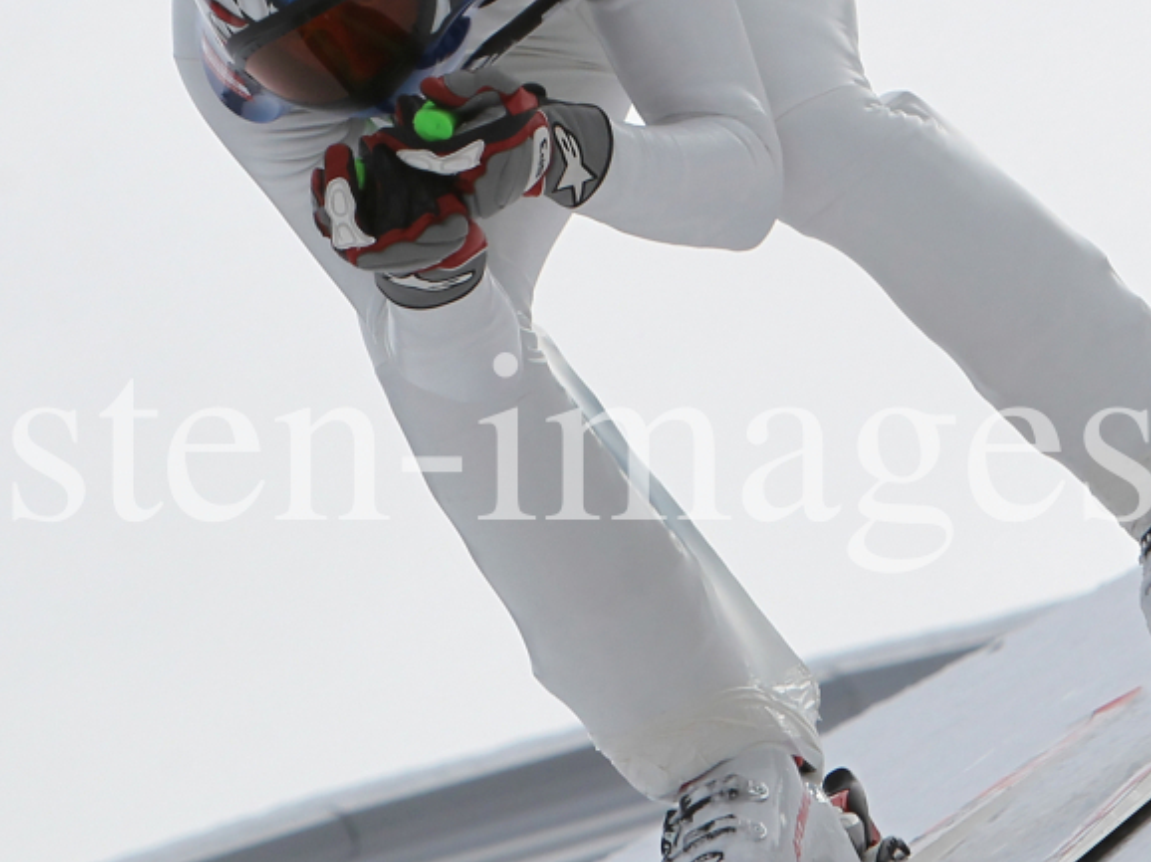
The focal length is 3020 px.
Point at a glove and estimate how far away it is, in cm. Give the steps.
Pixel: (504, 142)
Opposite edges: (395, 120), (610, 160)
Span in the image = sqrt((610 - 395)**2 + (160 - 120)**2) = 219 px
Real span ~ 14.8 cm
Distance = focal length * real span / span in the image = 3020 * 14.8 / 219 = 204.1 cm
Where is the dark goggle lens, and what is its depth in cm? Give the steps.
Pixel: (345, 50)
Opposite edges: (263, 86), (421, 14)
Span in the image = sqrt((421 - 263)**2 + (86 - 14)**2) = 174 px
Real span ~ 12.3 cm
Distance = focal length * real span / span in the image = 3020 * 12.3 / 174 = 213.5 cm
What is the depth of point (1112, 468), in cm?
246.7
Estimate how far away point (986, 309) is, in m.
2.403
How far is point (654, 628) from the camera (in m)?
2.427
